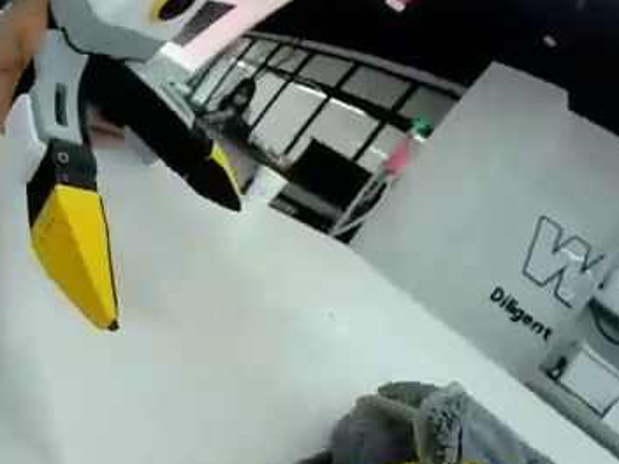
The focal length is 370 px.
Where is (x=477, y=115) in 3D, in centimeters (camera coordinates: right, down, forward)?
(126.9, -98.8, 268.1)

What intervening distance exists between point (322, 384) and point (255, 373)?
0.221ft

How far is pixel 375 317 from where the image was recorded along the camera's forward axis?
1.930 ft

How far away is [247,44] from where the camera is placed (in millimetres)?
5944

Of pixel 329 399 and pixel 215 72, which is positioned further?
pixel 215 72

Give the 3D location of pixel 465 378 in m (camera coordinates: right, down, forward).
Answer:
(0.247, 0.239, 0.532)

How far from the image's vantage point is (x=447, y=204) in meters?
2.654

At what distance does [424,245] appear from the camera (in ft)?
8.824

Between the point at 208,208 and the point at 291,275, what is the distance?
0.604 ft

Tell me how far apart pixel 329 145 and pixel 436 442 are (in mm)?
4302

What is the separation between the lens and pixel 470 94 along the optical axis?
2764mm

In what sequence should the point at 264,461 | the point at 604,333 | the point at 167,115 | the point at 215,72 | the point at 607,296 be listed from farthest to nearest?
the point at 215,72 → the point at 604,333 → the point at 607,296 → the point at 167,115 → the point at 264,461

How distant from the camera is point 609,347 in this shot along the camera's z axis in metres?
1.763

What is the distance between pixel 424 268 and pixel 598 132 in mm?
1776

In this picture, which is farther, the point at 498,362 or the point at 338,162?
the point at 338,162

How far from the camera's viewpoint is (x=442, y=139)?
2.799 metres

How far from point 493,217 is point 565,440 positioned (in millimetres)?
2237

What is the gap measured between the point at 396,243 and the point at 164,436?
276.0 centimetres

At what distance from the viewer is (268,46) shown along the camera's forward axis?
566.9 centimetres

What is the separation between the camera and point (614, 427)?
1292 mm

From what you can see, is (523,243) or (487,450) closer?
(487,450)

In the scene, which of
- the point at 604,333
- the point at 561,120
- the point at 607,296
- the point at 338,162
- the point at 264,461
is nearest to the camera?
the point at 264,461

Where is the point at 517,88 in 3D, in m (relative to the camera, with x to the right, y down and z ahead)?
(1.576, -1.253, 2.549)
